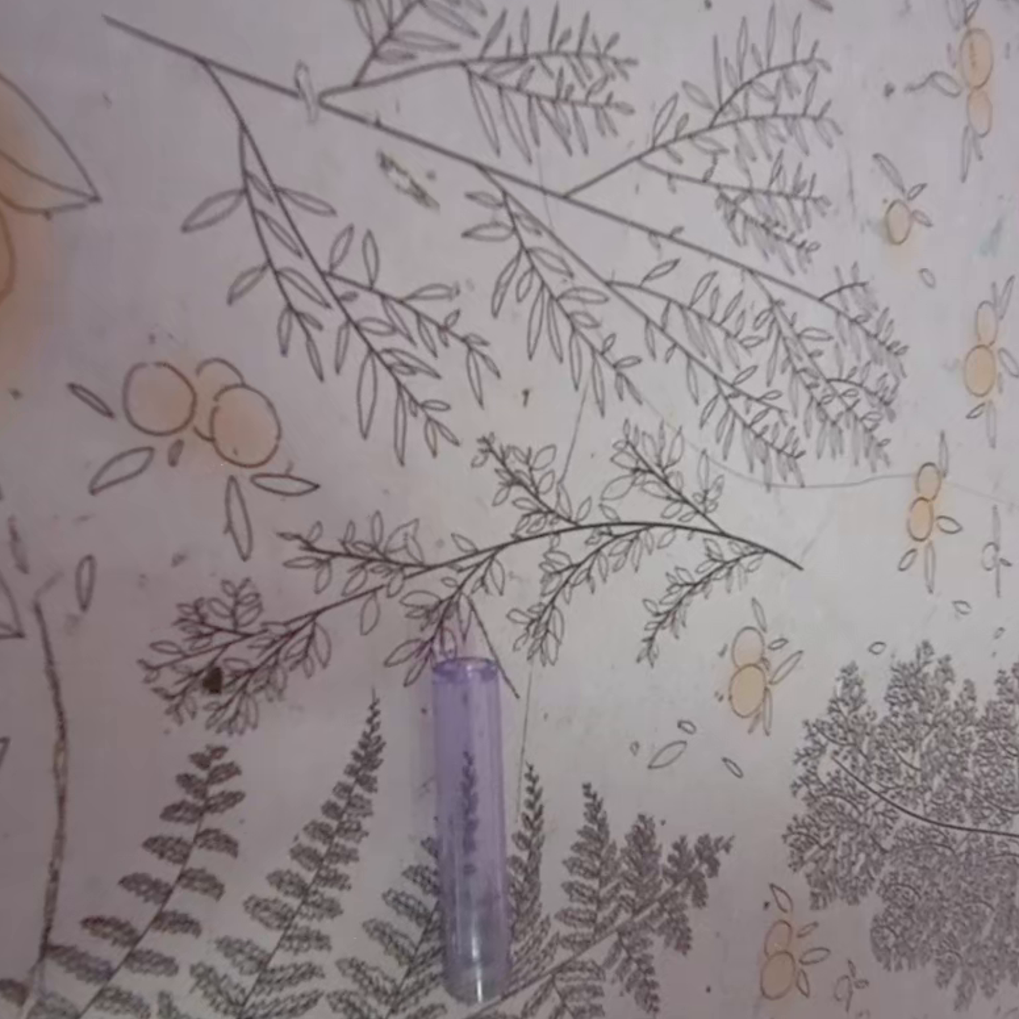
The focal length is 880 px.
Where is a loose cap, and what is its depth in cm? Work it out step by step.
Position in the image: (468, 826)
Edges: (463, 655), (478, 1004)
Apparent span = √((478 - 463)² + (1004 - 655)²) = 349 px
Real span ≈ 5.3 cm
Depth = focal length · real span / apparent span = 880 · 5.3 / 349 = 13.4 cm
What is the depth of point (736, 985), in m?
0.174
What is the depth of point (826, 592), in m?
0.179
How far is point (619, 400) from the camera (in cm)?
14.4
